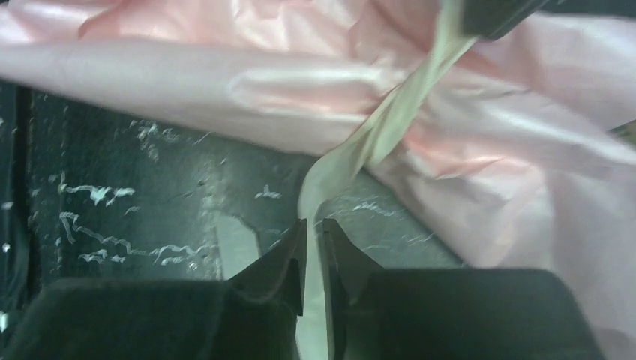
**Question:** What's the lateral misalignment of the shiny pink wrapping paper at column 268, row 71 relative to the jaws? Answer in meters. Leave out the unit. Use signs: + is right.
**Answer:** -0.02

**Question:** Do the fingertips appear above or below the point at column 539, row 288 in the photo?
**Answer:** above

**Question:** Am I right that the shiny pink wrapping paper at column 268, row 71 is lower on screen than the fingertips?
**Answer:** no

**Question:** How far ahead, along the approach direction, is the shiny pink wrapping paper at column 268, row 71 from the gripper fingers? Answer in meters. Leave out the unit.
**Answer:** 0.06

